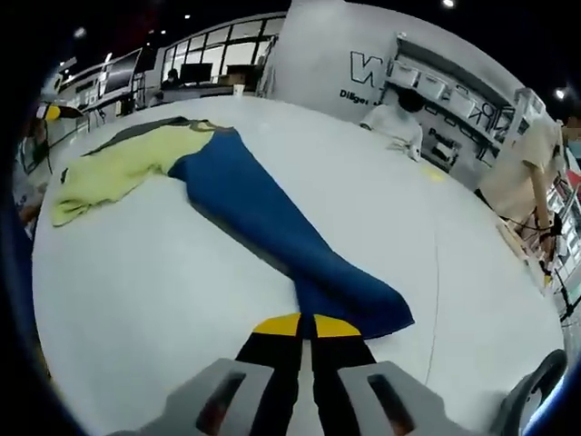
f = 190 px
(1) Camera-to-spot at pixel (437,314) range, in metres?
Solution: 0.141 m
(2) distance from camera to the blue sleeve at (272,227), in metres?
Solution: 0.166 m
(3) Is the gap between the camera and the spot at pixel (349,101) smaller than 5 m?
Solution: yep
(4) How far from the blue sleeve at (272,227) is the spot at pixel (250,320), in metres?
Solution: 0.081 m
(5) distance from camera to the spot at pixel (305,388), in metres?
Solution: 0.086 m
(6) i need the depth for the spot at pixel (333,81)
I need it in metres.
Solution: 2.095 m
